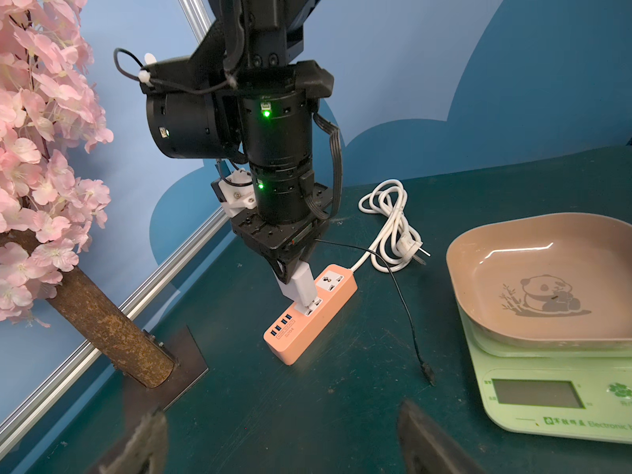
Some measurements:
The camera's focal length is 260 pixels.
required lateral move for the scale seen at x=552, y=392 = Right
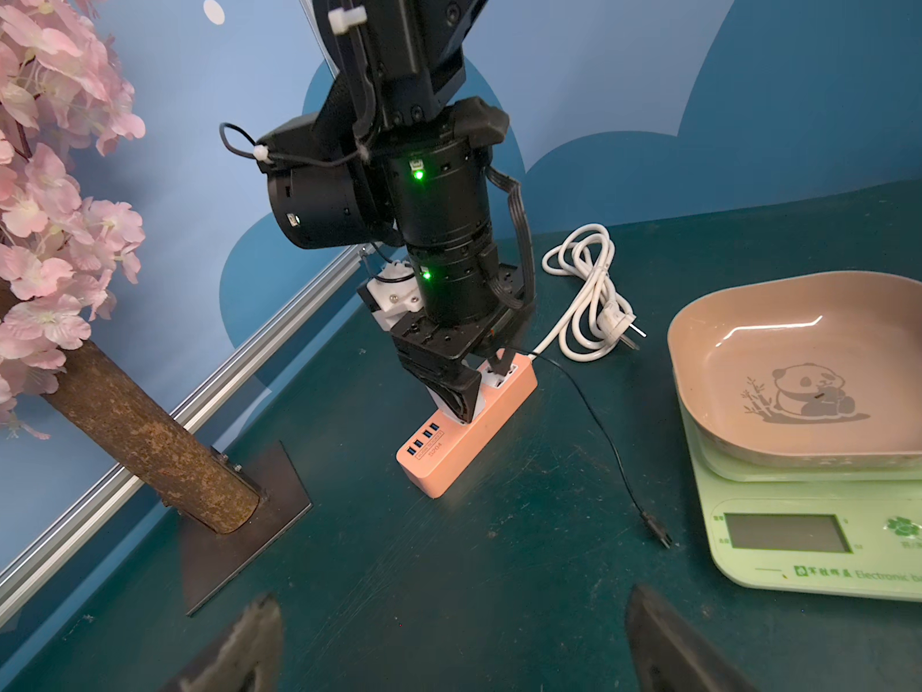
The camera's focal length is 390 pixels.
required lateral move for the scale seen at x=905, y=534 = Right
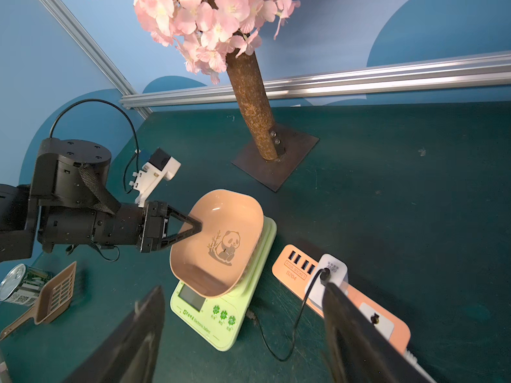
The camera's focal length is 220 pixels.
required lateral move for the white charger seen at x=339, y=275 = Right
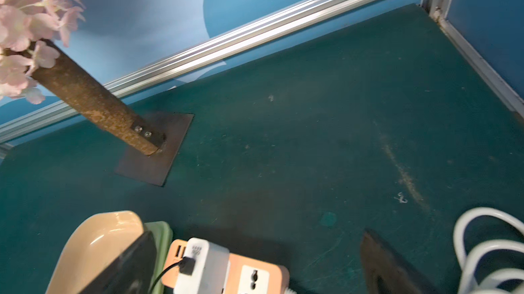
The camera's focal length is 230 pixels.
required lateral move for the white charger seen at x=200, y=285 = Left
